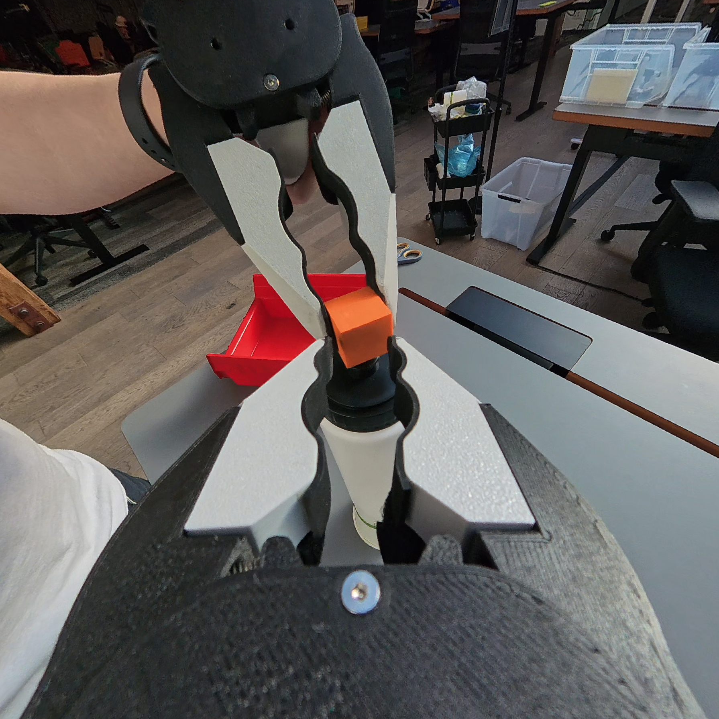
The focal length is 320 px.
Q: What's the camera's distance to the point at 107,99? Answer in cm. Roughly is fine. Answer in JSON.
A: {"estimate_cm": 21}
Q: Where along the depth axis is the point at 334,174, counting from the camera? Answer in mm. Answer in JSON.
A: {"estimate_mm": 148}
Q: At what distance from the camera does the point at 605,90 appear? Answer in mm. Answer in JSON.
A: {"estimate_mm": 1308}
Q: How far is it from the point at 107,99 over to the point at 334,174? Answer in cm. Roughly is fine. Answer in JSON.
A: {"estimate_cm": 18}
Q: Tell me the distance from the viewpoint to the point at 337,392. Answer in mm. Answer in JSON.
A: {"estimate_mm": 180}
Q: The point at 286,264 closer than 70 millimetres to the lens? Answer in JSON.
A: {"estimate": false}
